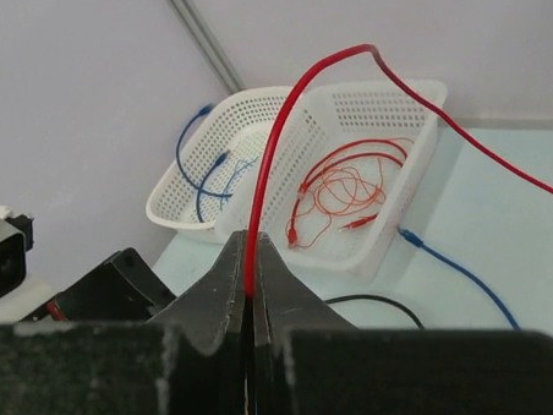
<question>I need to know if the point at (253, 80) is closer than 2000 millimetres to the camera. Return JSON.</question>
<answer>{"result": true}</answer>
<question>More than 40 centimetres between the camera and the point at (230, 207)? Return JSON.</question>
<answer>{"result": true}</answer>
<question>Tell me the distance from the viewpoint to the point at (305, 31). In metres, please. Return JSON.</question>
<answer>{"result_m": 0.814}</answer>
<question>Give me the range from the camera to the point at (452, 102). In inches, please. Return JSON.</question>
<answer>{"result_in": 30.7}</answer>
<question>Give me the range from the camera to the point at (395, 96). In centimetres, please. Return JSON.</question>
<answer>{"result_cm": 76.4}</answer>
